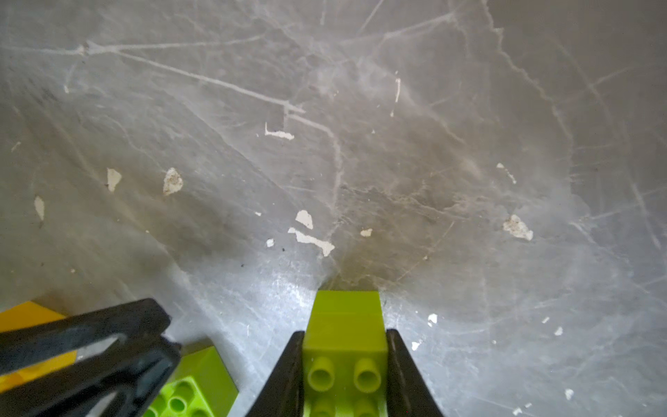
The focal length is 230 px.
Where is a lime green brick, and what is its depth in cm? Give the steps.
Location: (346, 349)
Edge pixels: (302, 353), (387, 353)
Size in pixels = 387 - 302 = 85 px
Real size: about 2.7 cm
Distance from the camera = focal length * real size / size in pixels = 230 * 2.7 / 85 = 7.3 cm
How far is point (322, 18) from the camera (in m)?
0.083
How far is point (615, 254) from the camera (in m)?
0.101
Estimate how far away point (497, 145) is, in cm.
9.2
